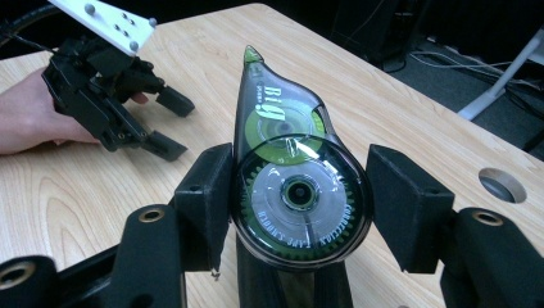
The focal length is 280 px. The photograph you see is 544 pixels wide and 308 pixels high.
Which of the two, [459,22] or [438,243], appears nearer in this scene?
[438,243]

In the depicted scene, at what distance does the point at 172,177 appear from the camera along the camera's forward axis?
0.284 metres

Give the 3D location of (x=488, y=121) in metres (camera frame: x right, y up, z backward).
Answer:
(1.162, 0.174, -1.483)

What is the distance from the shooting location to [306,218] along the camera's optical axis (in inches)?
3.37

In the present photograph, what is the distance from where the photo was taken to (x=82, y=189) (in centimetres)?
26.6

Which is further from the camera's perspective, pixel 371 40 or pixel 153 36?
pixel 371 40

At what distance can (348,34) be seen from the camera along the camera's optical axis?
157.7cm

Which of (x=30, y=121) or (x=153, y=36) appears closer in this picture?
(x=30, y=121)

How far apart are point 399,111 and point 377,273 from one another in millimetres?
246

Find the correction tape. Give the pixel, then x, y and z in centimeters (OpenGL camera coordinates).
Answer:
(291, 173), at (0.6, -0.6, -8.9)

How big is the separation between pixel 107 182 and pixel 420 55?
2.125 meters

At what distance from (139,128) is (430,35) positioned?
92.33 inches

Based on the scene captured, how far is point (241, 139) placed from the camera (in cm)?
9.7

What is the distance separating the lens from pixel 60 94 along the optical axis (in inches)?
9.15

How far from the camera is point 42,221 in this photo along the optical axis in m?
0.241

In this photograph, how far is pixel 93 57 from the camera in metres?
0.223

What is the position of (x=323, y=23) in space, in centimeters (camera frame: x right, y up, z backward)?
(30.9, 76.5, -163.5)

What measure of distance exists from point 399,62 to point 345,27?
1.512 feet
